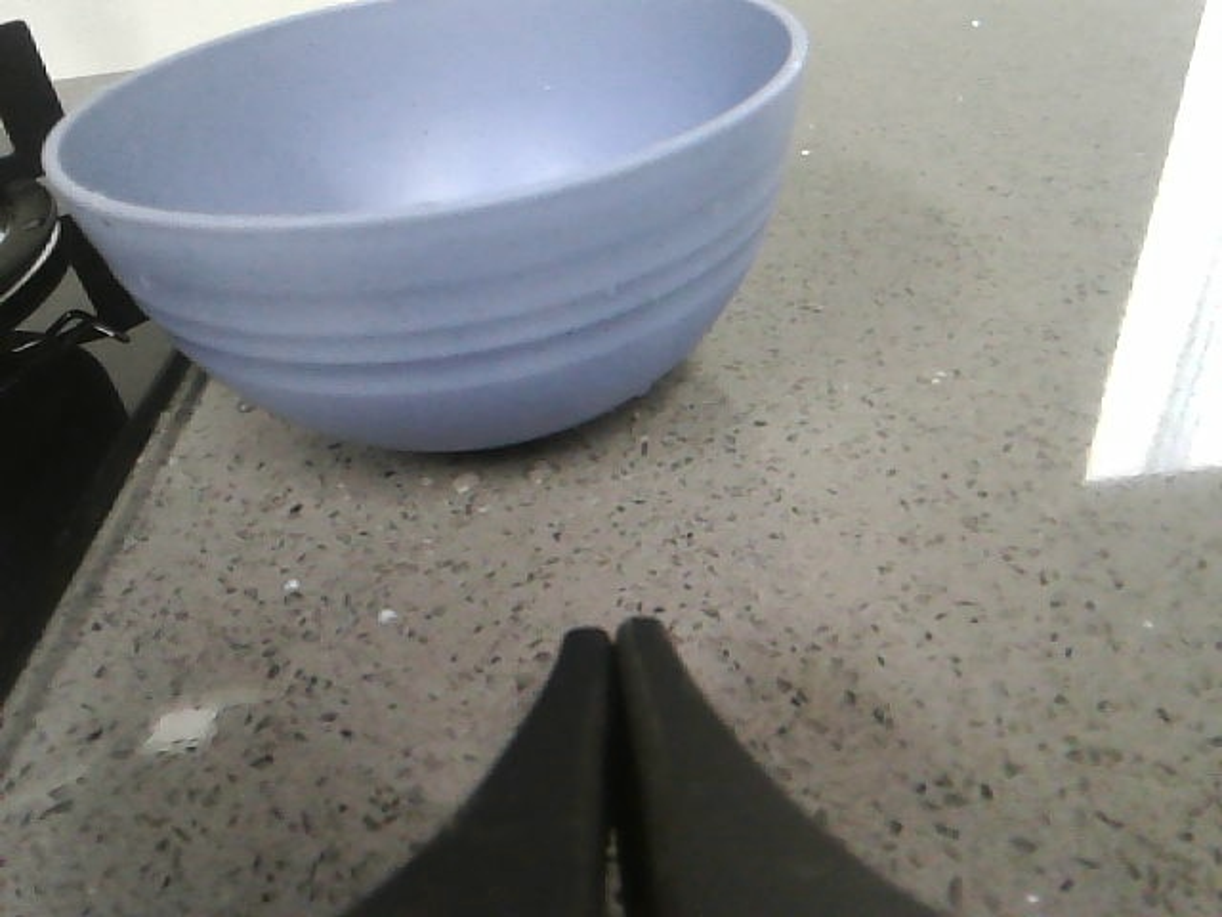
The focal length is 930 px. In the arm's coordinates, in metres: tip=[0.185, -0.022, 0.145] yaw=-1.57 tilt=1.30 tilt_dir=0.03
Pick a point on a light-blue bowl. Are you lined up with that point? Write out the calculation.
Light-blue bowl: pixel (449, 213)
Spot straight below the gripper: (649, 834)
Offset right in the image ≈ -0.018 m
Offset up in the image ≈ 0.051 m
Image right, in the arm's axes = (cos(yaw), sin(yaw)) = (cos(-1.57), sin(-1.57)) = (0.001, -1.000)
Image up, in the arm's axes = (-sin(yaw), cos(yaw)) = (1.000, 0.001)
Move = offset right × image right + offset up × image up = -0.018 × (0.001, -1.000) + 0.051 × (1.000, 0.001) = (0.051, 0.018) m
Target = tip + move = (0.185, -0.022) + (0.051, 0.018) = (0.236, -0.004) m
Distance to move = √(0.051² + 0.018²) = 0.054 m
Lined up (within 0.02 m)? 0.054 ≥ 0.02, so no
